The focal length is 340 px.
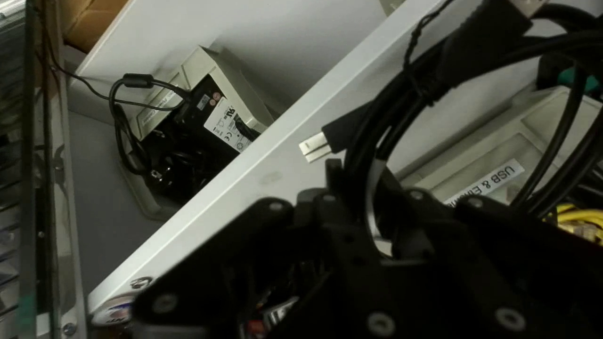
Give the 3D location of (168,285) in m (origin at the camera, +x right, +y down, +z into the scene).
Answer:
(-0.035, 0.031, 0.089)

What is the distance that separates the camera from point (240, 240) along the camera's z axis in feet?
0.35

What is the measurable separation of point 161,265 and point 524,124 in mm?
330

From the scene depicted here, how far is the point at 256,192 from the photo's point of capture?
0.892 ft

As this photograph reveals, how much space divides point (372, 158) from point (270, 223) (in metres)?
0.06

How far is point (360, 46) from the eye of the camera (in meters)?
0.23

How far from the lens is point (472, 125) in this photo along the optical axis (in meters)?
0.34

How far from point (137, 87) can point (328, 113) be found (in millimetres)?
359

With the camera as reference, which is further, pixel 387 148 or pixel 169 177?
pixel 169 177

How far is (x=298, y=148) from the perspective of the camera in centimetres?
25.2

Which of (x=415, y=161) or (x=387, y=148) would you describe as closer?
(x=387, y=148)

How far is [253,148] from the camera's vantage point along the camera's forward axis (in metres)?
0.25

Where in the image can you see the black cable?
(426,87)

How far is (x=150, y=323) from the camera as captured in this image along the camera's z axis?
0.08 m

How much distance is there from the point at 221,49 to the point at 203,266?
45.4cm

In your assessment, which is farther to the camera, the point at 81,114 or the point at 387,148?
the point at 81,114

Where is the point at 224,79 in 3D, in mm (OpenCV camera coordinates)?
(-100, -109, 433)

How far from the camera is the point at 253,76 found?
1.784 ft
